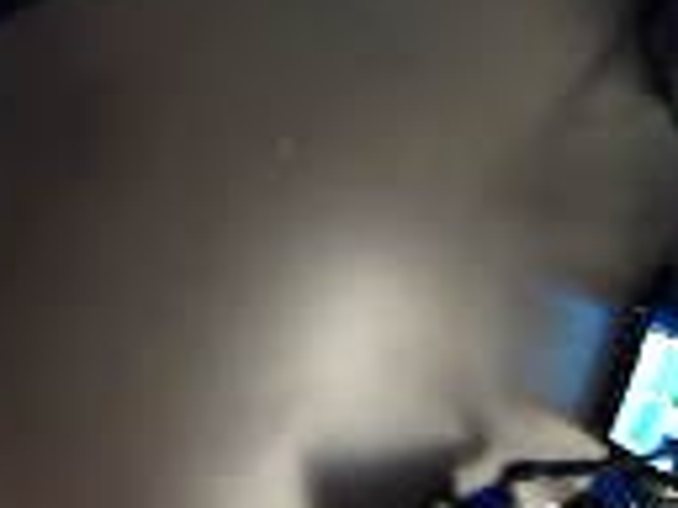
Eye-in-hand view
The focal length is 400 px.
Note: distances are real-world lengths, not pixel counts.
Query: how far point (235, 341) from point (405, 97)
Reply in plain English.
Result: I'd say 79 millimetres.
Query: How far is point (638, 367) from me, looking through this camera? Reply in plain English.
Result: Looks like 267 millimetres.
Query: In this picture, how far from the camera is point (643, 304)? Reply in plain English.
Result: Maybe 272 millimetres.
